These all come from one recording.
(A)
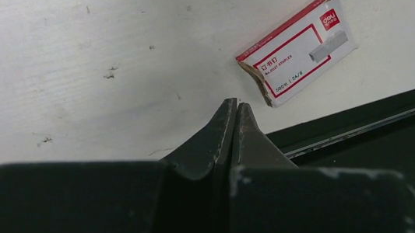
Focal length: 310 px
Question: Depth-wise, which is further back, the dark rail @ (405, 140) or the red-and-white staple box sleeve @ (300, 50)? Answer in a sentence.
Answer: In terms of distance to the camera, between the dark rail @ (405, 140) and the red-and-white staple box sleeve @ (300, 50) the larger belongs to the dark rail.

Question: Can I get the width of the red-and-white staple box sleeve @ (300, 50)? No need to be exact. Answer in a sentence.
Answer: For the red-and-white staple box sleeve @ (300, 50), the width is 0.04 meters.

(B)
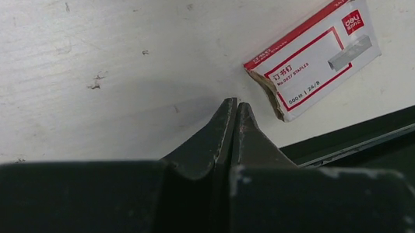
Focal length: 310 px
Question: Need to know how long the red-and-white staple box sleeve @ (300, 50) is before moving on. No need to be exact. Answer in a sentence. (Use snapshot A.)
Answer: Taking its longest dimension, the red-and-white staple box sleeve @ (300, 50) measures about 0.06 meters.

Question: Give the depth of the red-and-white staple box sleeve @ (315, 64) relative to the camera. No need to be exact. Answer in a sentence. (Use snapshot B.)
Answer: The distance between the lens and the red-and-white staple box sleeve @ (315, 64) is 0.16 meters.

